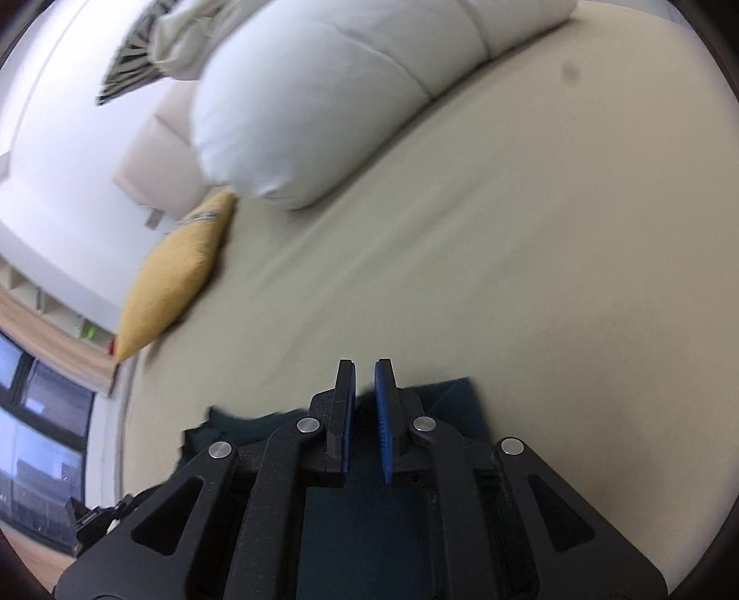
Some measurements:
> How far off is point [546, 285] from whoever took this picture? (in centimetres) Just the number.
11.9
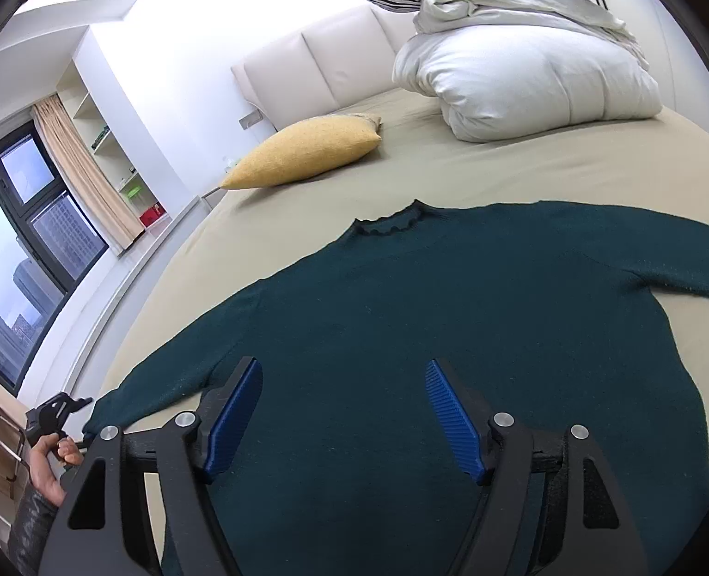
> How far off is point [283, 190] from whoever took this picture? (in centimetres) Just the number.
66.7
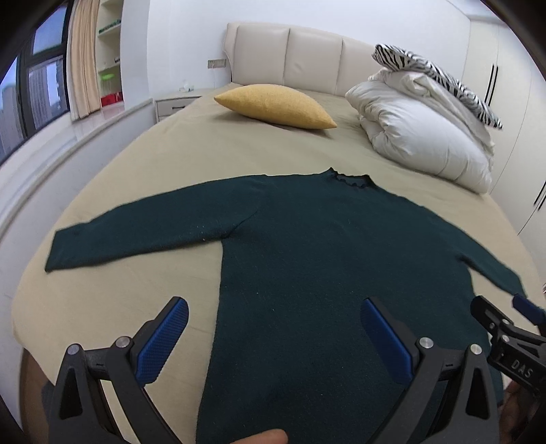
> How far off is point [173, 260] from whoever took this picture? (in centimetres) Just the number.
25.6
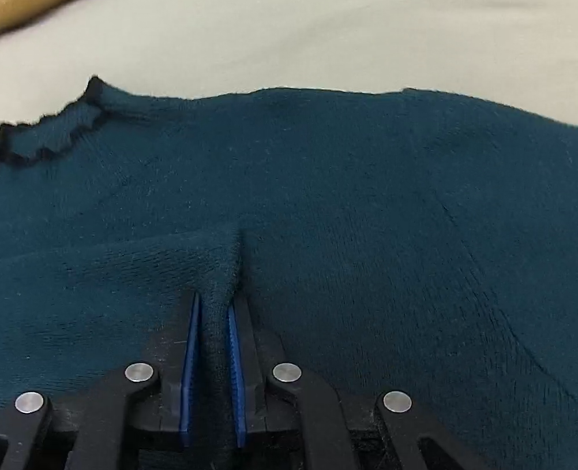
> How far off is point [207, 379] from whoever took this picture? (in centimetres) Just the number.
10.3
